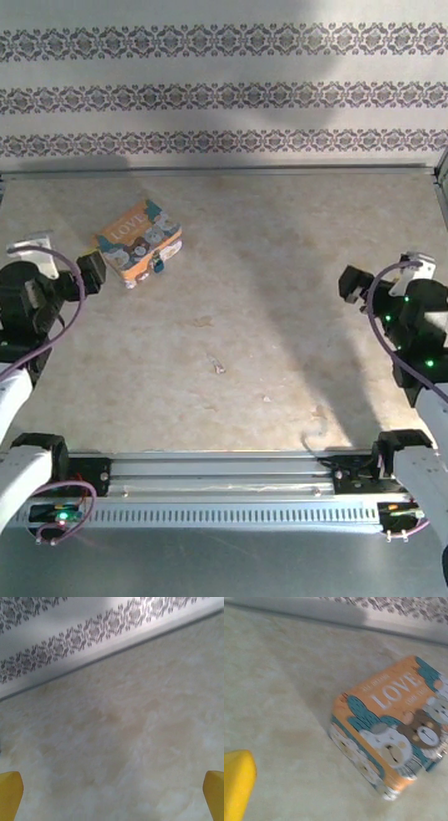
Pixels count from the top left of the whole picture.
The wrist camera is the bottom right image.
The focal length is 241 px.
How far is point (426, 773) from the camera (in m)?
0.330
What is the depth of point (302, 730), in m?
0.332
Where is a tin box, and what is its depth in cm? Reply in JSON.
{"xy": [403, 720], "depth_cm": 29.1}
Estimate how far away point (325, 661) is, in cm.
43.6
